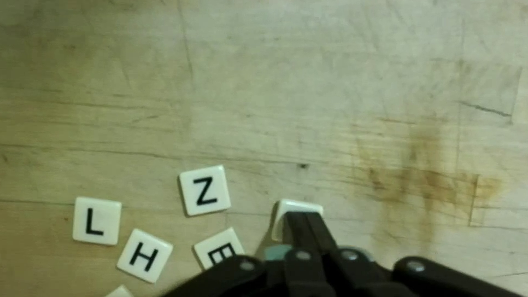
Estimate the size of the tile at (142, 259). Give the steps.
Real span ≈ 1.9 cm
Opposite edges: (135, 276), (154, 236)
Span in the image = sqrt((154 - 135)^2 + (276 - 236)^2) = 44 px
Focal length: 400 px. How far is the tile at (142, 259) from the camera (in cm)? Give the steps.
Distance = focal length * real span / span in the image = 400 * 1.9 / 44 = 17.3 cm
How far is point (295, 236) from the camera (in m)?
0.145
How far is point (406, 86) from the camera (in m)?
0.167
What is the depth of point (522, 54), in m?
0.166
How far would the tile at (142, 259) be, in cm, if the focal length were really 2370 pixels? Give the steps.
Distance = focal length * real span / span in the image = 2370 * 1.9 / 44 = 102.3 cm
